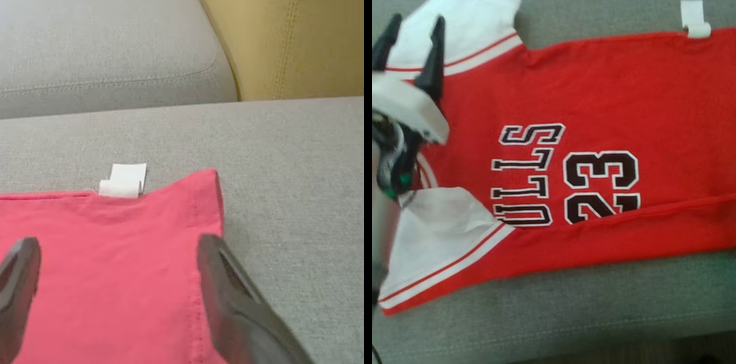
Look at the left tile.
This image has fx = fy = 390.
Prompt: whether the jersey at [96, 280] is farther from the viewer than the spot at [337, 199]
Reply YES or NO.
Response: NO

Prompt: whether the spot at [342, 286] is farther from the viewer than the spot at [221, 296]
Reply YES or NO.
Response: YES

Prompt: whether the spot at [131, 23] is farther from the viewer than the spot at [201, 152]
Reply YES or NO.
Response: YES

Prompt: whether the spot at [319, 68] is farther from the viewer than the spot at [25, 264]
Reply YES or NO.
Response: YES

